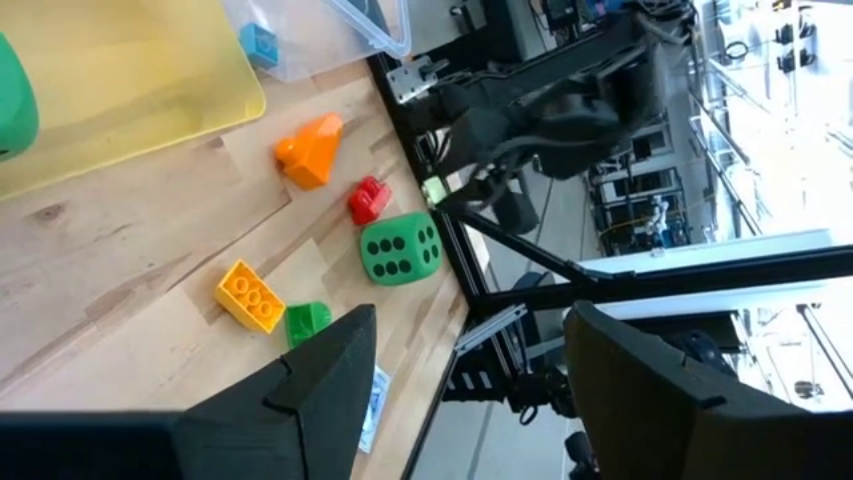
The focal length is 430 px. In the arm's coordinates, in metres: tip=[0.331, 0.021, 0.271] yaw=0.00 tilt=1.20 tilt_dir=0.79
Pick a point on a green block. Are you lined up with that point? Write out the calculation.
Green block: at (401, 244)
Spot straight below the gripper: (2, 370)
Offset right in the image ≈ 0.308 m
Offset up in the image ≈ 0.167 m
Image right, in the arm's axes = (cos(yaw), sin(yaw)) = (cos(0.00), sin(0.00)) = (1.000, 0.000)
Image up, in the arm's axes = (-sin(yaw), cos(yaw)) = (0.000, 1.000)
Move = offset right · image right + offset up · image up = 0.308 · (1.000, 0.000) + 0.167 · (0.000, 1.000) = (0.308, 0.167) m
New position = tip + move = (0.331, 0.021) + (0.308, 0.167) = (0.639, 0.188) m
Length of the move = √(0.308² + 0.167²) = 0.350 m
Lined up (within 0.02 m)? 0.350 ≥ 0.02, so no
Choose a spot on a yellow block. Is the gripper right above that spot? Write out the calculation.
Yellow block: at (249, 300)
Spot straight below the gripper: (2, 370)
Offset right in the image ≈ 0.138 m
Offset up in the image ≈ 0.067 m
Image right, in the arm's axes = (cos(yaw), sin(yaw)) = (cos(0.00), sin(0.00)) = (1.000, 0.000)
Image up, in the arm's axes = (-sin(yaw), cos(yaw)) = (0.000, 1.000)
Move = offset right · image right + offset up · image up = 0.138 · (1.000, 0.000) + 0.067 · (0.000, 1.000) = (0.138, 0.067) m
New position = tip + move = (0.331, 0.021) + (0.138, 0.067) = (0.469, 0.088) m
Length of the move = √(0.138² + 0.067²) = 0.153 m
Lined up (within 0.02 m)? 0.153 ≥ 0.02, so no
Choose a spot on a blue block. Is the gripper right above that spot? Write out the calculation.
Blue block: at (259, 40)
Spot straight below the gripper: (2, 370)
Offset right in the image ≈ 0.092 m
Offset up in the image ≈ 0.311 m
Image right, in the arm's axes = (cos(yaw), sin(yaw)) = (cos(0.00), sin(0.00)) = (1.000, 0.000)
Image up, in the arm's axes = (-sin(yaw), cos(yaw)) = (0.000, 1.000)
Move = offset right · image right + offset up · image up = 0.092 · (1.000, 0.000) + 0.311 · (0.000, 1.000) = (0.092, 0.311) m
New position = tip + move = (0.331, 0.021) + (0.092, 0.311) = (0.423, 0.332) m
Length of the move = √(0.092² + 0.311²) = 0.324 m
Lined up (within 0.02 m)? 0.324 ≥ 0.02, so no
